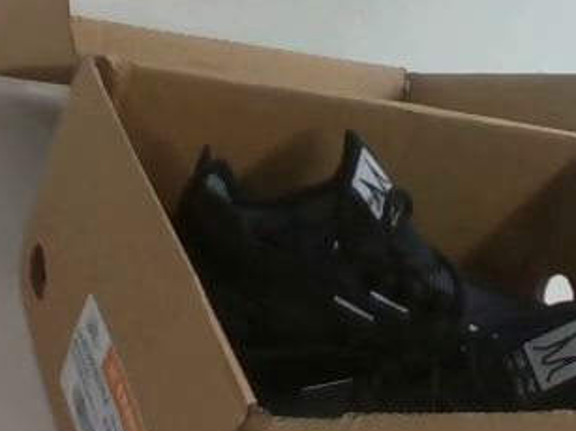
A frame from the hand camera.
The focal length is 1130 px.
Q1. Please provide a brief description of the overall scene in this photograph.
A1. An open brown cardboard box holds a pair of black shoes with pale tags bearing a dark, looping mark. The side of the box has a round hole and a white and orange label. The surroundings are pale and plain.

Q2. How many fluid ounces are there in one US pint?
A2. 16 US fluid ounces

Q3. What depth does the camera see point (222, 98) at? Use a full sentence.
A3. The depth of point (222, 98) is 540mm.

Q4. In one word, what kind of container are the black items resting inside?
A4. Box

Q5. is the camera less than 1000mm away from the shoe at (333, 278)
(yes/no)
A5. Yes

